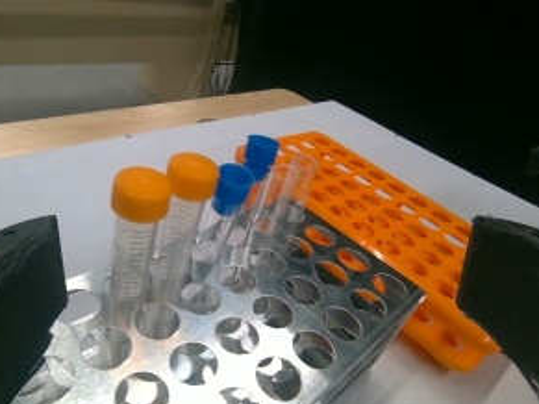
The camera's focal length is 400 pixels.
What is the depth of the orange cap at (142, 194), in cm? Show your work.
Physical size ~ 1.9 cm
Opposite edges: (112, 194), (169, 194)
Size in pixels = 169 - 112 = 57 px
Depth = focal length * physical size / size in pixels = 400 * 1.9 / 57 = 13.3 cm
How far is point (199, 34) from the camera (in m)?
1.80
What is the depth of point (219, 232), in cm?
21.2
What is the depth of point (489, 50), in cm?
98.5
